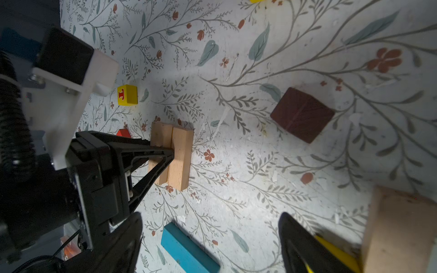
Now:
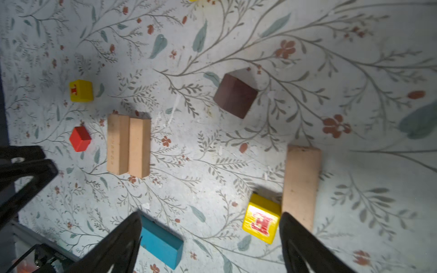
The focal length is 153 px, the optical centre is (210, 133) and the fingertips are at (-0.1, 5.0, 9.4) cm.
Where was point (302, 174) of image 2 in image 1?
[405, 233]
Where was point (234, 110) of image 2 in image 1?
[298, 132]
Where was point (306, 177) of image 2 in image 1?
[412, 238]
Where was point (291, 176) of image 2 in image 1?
[385, 232]
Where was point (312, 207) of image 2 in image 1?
out of view
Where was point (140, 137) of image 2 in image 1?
[182, 148]
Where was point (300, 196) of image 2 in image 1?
[398, 262]
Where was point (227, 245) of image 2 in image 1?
out of view
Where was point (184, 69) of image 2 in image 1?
[236, 80]
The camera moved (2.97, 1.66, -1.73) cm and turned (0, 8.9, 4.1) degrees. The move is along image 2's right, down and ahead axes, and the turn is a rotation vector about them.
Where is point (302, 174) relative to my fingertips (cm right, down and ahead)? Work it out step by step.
Match in image 1: (405, 233)
Lens distortion: small
Without the rotation = (405, 233) rotated by (0, -8.9, -4.1) degrees = (358, 206)
Disparity in x = 358 − 302 = 56 px
Pixels from centre = 358 − 210 = 148 px
Depth = (focal length × move right − pixels from centre × move ahead) ÷ disparity = (153 × 2.97 − 148 × (-1.73)) ÷ 56 = (454.41 − (-256.04)) ÷ 56 = 710.45 ÷ 56 = 12.7 cm
Right of the camera ≈ 7.7 cm
Down from the camera ≈ 3.2 cm
From the fingertips = (right, down, depth) − fingertips = (7.7, 3.2, 12.7) − (-0.1, 5.0, 9.4) = (7.8, -1.8, 3.3) cm
If I closed now, would that point be between the fingertips? no
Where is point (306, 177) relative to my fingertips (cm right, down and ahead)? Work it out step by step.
Match in image 1: (412, 238)
Lens distortion: small
Without the rotation = (412, 238) rotated by (0, -8.9, -4.1) degrees = (363, 209)
Disparity in x = 363 − 306 = 57 px
Pixels from centre = 363 − 210 = 153 px
Depth = (focal length × move right − pixels from centre × move ahead) ÷ disparity = (153 × 2.97 − 153 × (-1.73)) ÷ 57 = (454.41 − (-264.69)) ÷ 57 = 719.1 ÷ 57 = 12.6 cm
Right of the camera ≈ 7.9 cm
Down from the camera ≈ 3.4 cm
From the fingertips = (right, down, depth) − fingertips = (7.9, 3.4, 12.6) − (-0.1, 5.0, 9.4) = (8.0, -1.6, 3.2) cm
If I closed now, would that point be between the fingertips? no
